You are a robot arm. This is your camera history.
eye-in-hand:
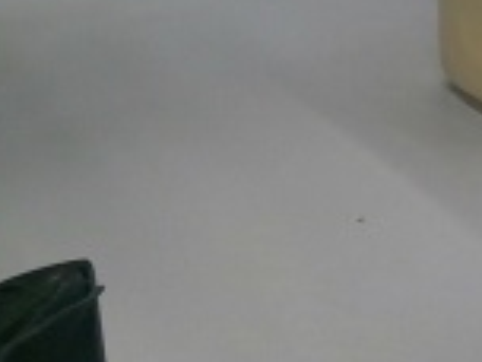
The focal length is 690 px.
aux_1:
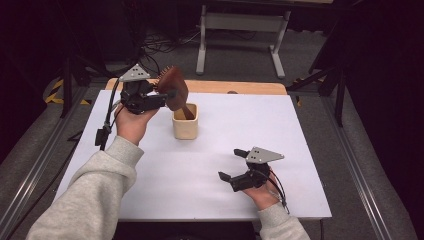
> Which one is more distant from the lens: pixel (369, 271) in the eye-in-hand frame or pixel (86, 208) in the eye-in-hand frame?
pixel (86, 208) in the eye-in-hand frame
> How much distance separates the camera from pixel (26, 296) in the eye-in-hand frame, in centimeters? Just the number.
8.2
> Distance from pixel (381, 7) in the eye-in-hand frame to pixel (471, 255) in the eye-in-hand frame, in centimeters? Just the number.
19.8
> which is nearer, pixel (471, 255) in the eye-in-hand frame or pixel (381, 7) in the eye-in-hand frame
pixel (471, 255) in the eye-in-hand frame
